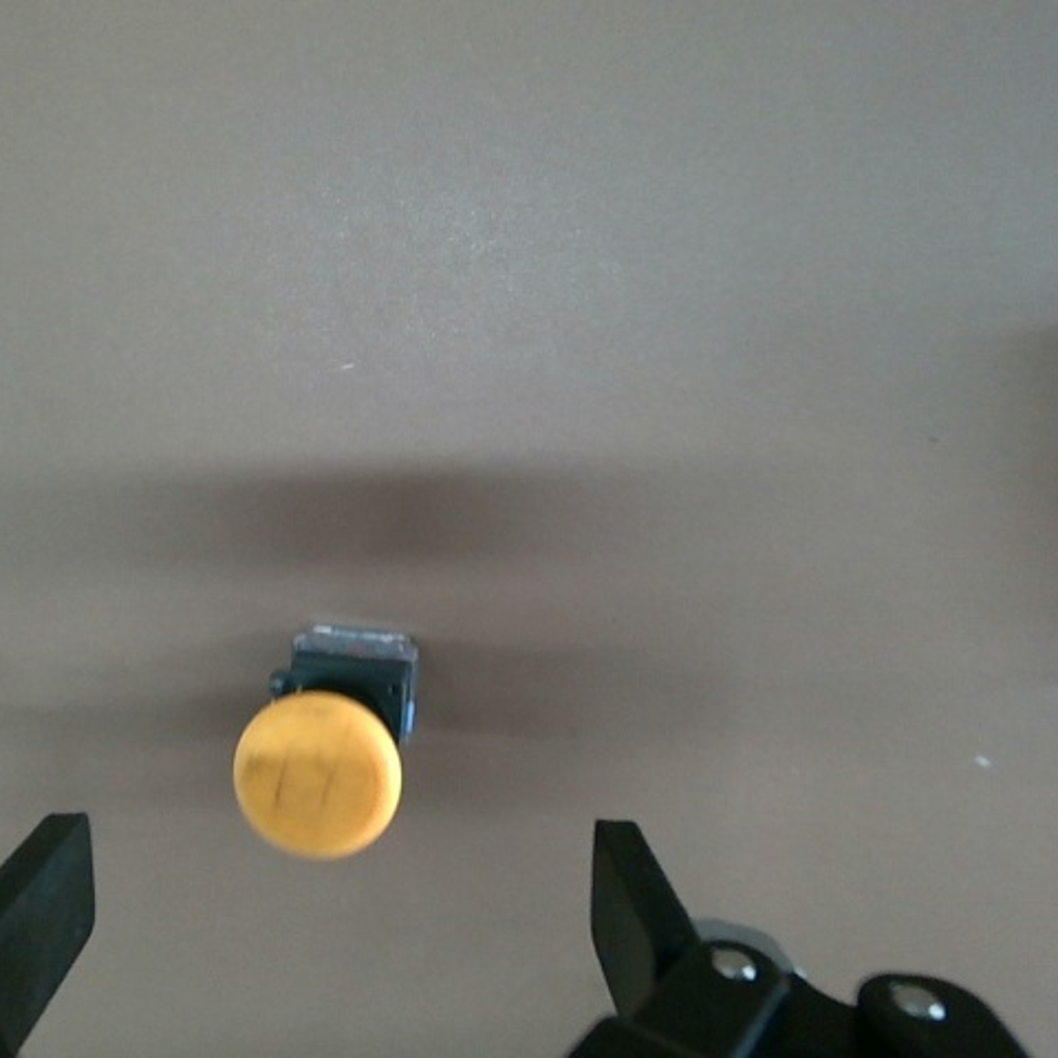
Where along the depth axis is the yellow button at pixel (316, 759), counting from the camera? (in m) 0.195 m.
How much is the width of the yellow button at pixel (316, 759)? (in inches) It measures about 1.5 in.
